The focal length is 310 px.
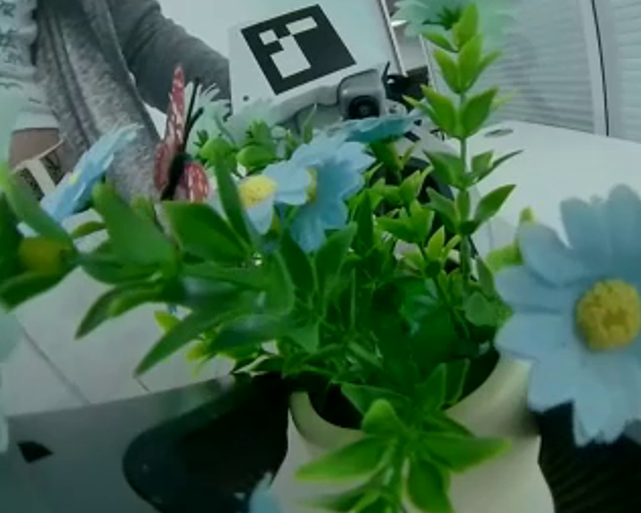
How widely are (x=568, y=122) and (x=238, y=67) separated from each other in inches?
29.36

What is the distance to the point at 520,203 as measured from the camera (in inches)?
11.44

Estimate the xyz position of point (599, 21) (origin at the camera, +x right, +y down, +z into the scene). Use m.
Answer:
(0.461, -0.422, 0.300)

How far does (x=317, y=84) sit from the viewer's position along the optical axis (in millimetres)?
164

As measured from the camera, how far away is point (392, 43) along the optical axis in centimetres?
196.1

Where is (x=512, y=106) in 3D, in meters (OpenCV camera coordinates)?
(0.564, -0.464, 0.746)

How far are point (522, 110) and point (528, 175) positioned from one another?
1.848ft

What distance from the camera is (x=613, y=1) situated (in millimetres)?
257

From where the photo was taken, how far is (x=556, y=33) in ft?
1.409

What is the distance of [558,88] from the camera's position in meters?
0.506

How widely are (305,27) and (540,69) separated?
28.76 inches

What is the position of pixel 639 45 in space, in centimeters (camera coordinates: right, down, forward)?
(49.4, -34.9, 25.3)

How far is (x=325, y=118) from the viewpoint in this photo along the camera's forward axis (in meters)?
0.175

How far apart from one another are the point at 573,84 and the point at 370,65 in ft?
2.101

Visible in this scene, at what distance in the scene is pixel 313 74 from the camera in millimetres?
165

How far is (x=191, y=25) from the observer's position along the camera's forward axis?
2.046 m
